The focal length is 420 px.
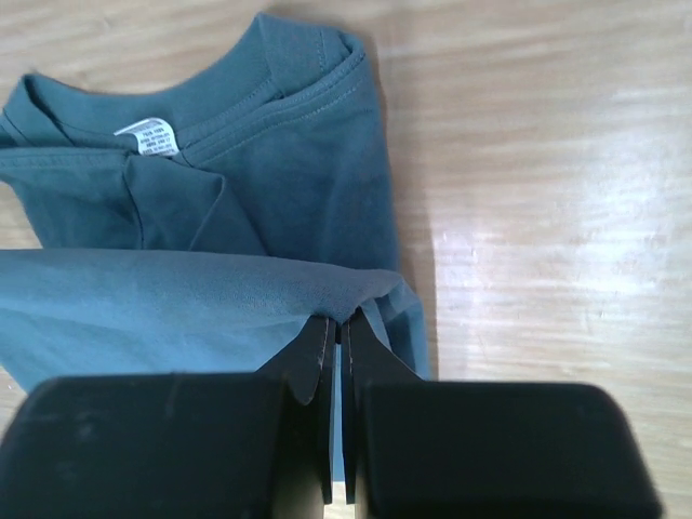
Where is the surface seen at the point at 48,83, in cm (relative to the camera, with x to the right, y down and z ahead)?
(-16.7, -9.8, 23.3)

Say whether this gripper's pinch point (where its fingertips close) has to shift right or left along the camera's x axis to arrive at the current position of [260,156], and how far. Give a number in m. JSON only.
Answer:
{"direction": "left", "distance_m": 0.040}

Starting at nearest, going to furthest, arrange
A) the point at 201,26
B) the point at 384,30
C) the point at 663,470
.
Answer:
the point at 384,30, the point at 201,26, the point at 663,470

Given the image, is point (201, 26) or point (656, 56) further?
point (201, 26)

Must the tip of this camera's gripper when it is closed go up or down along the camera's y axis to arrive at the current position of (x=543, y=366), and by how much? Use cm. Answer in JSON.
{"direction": "down", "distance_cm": 3.8}

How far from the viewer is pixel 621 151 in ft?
0.553

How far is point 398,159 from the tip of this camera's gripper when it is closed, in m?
0.084

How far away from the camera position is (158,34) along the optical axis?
206mm

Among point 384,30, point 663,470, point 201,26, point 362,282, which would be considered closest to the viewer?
point 362,282

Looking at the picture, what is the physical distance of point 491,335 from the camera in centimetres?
22.0

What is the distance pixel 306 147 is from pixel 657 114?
0.143 meters

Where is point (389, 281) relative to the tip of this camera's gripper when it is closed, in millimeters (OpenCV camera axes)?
(19, -9, 17)

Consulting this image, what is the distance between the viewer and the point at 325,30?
17.7 centimetres

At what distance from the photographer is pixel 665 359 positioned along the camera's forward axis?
19.8 centimetres

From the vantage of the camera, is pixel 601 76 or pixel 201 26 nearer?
pixel 601 76

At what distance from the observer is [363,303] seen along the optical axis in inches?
5.54

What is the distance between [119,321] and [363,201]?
0.387ft

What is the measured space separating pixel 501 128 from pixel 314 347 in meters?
0.132

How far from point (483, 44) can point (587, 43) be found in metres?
0.038

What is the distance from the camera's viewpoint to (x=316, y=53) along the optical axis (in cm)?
17.8

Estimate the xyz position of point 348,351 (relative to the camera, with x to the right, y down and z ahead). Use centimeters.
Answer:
(0.0, 2.1, 9.7)

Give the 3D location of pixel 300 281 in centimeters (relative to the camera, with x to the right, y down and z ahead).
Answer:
(-1.7, 0.8, 14.8)

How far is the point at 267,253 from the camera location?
0.224 metres

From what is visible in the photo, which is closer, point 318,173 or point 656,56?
point 656,56

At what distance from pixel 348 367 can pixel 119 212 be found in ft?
0.717

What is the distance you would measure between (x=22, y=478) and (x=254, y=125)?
0.619 feet

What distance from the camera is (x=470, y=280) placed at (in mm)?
211
